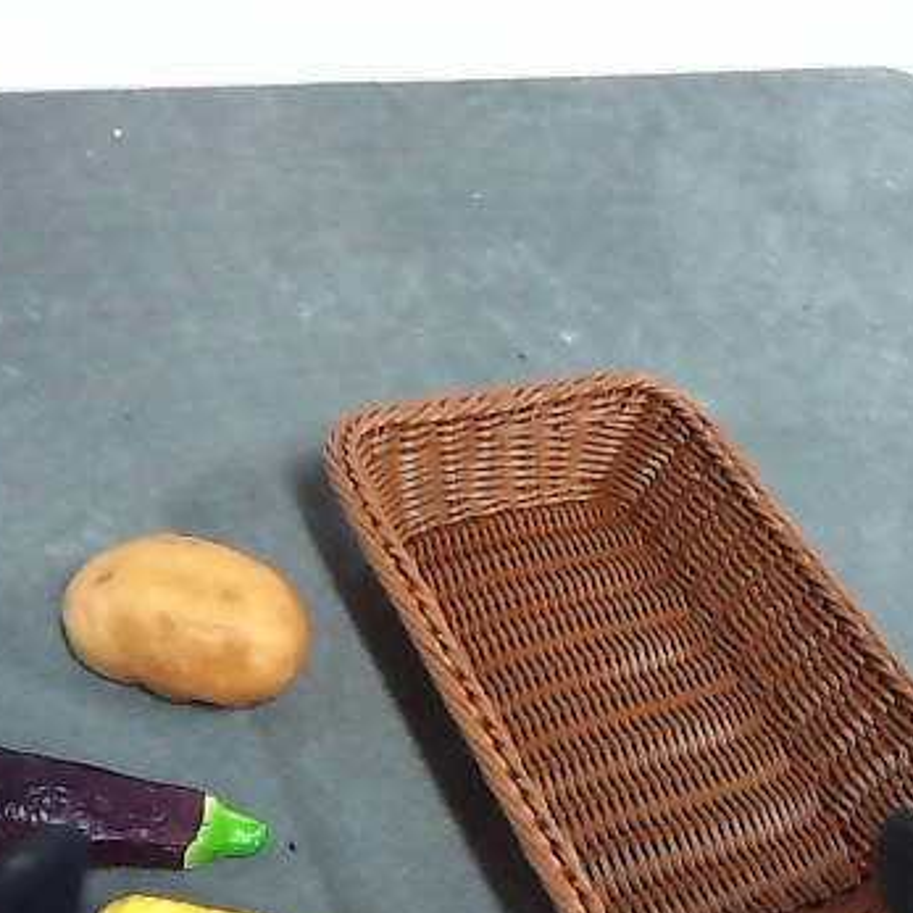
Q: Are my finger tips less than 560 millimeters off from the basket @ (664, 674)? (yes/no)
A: yes
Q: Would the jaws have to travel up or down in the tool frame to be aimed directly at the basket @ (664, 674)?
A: down
